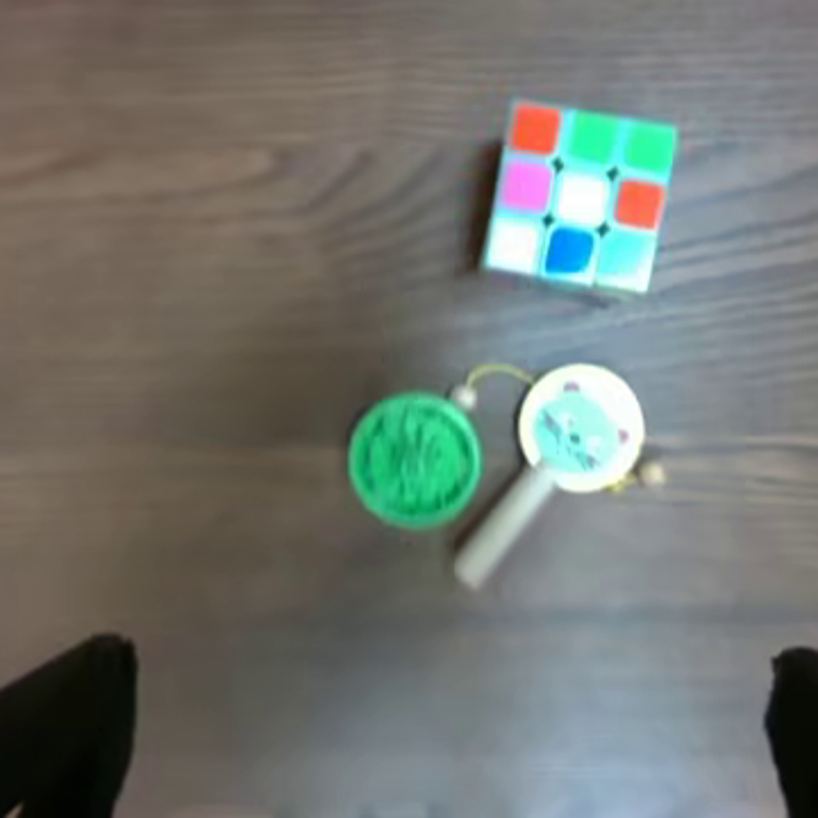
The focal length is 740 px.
Judging by the camera view, is the colourful puzzle cube at (587,160) farther away than 3 inches from the gripper's fingertips, straight-line?
Yep
Is the colourful puzzle cube at (587,160) on the right-hand or left-hand side of the green round toy in this picture?
right
For the colourful puzzle cube at (587,160) to reach the green round toy, which vertical direction in the image does it need to move?
down
